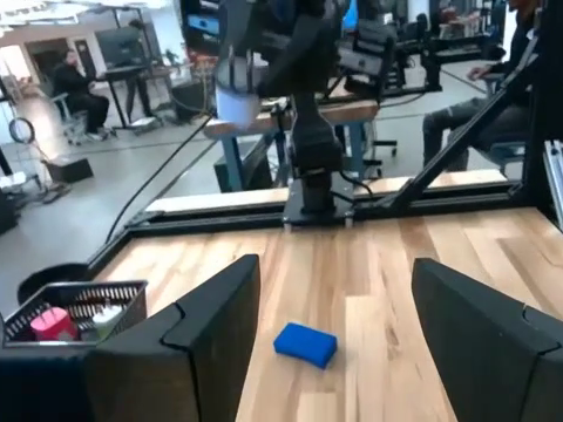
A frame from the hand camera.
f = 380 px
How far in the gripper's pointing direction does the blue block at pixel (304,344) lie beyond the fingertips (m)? 0.236 m
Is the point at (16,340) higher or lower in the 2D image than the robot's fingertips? lower
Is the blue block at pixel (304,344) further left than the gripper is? yes
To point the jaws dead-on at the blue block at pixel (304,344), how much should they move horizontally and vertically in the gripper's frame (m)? 0.012 m left and 0.213 m down
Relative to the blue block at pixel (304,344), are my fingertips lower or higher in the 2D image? higher
